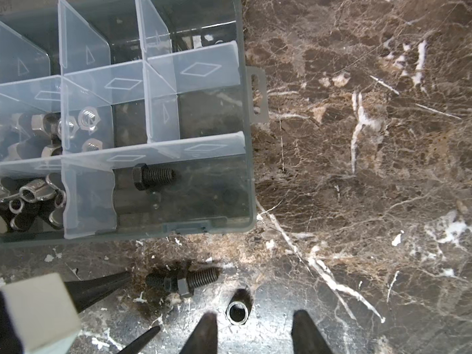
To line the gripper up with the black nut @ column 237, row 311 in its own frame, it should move 0.02m to the left and 0.09m down.
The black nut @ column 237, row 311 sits 0.12m from the gripper's fingertips.
